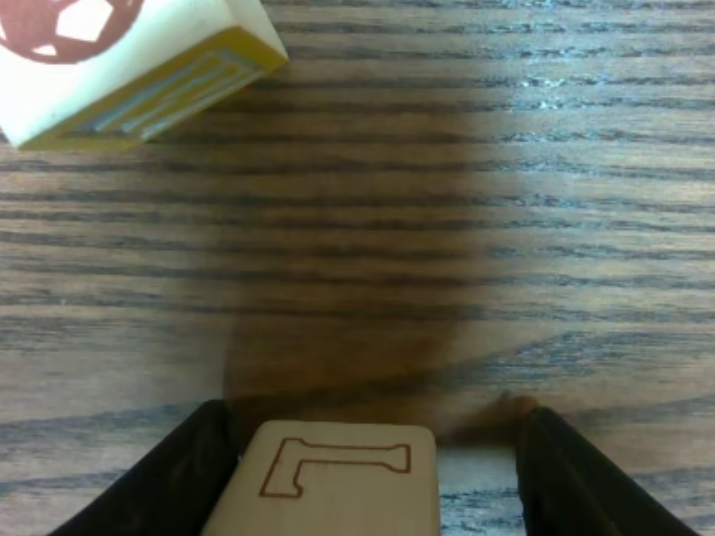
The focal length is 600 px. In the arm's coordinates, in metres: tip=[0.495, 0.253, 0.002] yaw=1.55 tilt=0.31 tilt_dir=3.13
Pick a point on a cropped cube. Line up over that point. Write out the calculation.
Cropped cube: at (334, 483)
Going straight down, the gripper lands at: (391, 436)
Gap right in the picture ≈ -0.008 m
Gap up in the picture ≈ 0.001 m
Picture right, in the arm's axes = (cos(yaw), sin(yaw)) = (cos(1.55), sin(1.55)) = (0.021, 1.000)
Picture up, in the arm's axes = (-sin(yaw), cos(yaw)) = (-1.000, 0.021)
Move = gap right × picture right + gap up × picture up = -0.008 × (0.021, 1.000) + 0.001 × (-1.000, 0.021) = (-0.001, -0.008) m
New position = tip + move = (0.495, 0.253) + (-0.001, -0.008) = (0.494, 0.245) m
Distance to move = √((-0.001)² + (-0.008)²) = 0.008 m
Already lined up (within 0.02 m)? 0.008 < 0.02, so yes
